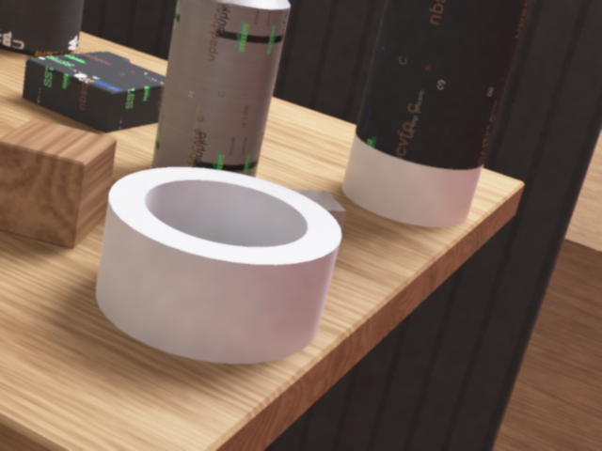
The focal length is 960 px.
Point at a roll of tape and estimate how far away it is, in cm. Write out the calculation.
Position in the image: (213, 280)
Opposite edges: (102, 247), (328, 285)
Span in the image = √((328 - 102)² + (285 - 247)²) = 229 px
Actual span ≈ 10.2 cm
Depth = focal length × actual span / span in the image = 960 × 10.2 / 229 = 42.8 cm
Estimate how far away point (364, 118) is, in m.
0.616
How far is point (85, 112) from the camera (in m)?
0.655
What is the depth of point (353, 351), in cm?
47.5
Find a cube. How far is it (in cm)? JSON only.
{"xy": [55, 181], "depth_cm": 46.5}
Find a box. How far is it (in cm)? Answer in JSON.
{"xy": [95, 89], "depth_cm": 64.5}
